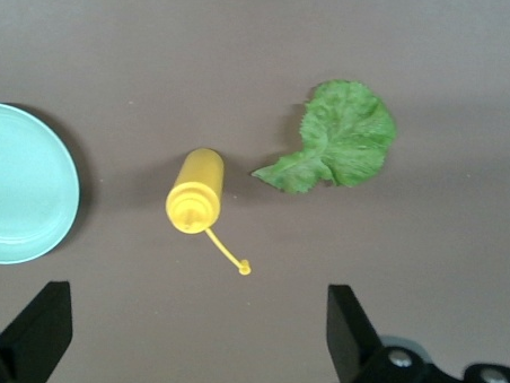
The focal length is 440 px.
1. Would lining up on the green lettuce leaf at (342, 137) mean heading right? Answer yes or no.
yes
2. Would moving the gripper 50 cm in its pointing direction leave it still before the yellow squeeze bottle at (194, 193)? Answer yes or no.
no
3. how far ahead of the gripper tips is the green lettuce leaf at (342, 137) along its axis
340 mm
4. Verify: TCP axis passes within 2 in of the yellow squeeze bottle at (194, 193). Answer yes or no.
yes
